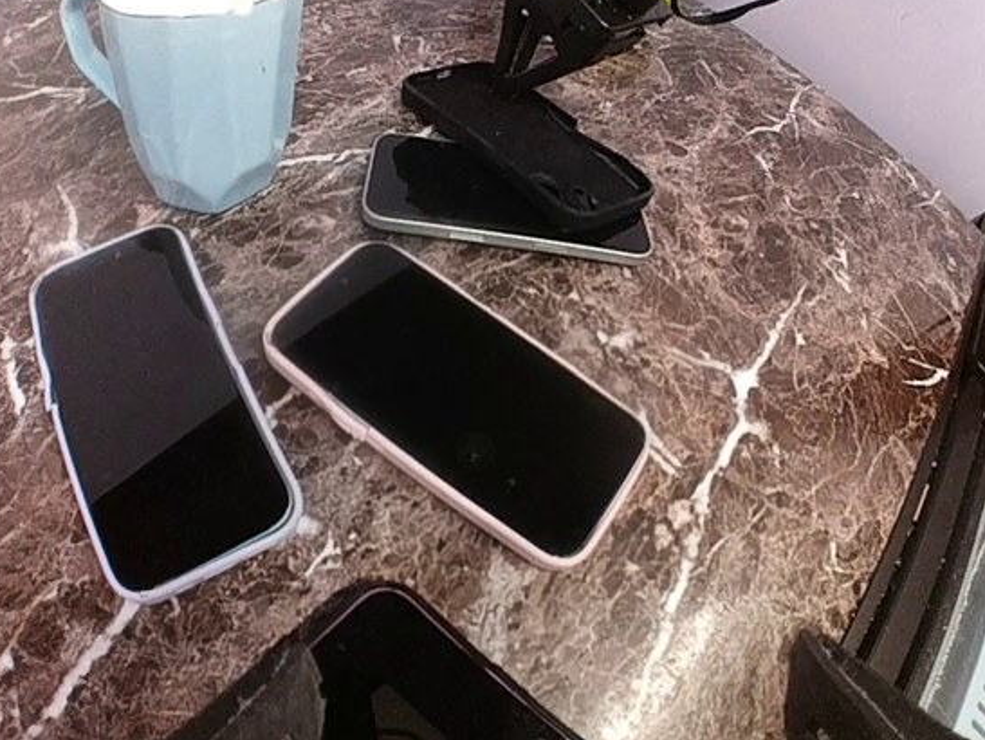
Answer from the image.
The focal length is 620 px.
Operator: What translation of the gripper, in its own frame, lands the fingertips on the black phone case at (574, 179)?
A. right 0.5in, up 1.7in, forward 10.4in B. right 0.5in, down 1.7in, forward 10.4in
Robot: A
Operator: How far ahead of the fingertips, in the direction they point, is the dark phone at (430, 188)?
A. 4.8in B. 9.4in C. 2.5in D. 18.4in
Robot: B
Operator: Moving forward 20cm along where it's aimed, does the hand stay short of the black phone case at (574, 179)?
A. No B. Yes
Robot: B
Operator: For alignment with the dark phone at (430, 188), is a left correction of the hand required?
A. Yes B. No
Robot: A
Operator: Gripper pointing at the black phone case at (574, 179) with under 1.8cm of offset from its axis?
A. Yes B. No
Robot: B
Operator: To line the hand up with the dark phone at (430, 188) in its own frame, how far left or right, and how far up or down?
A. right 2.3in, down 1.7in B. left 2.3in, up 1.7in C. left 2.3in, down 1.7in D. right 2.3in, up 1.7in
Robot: B
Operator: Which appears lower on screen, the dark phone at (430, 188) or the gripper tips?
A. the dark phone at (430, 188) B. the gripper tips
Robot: B
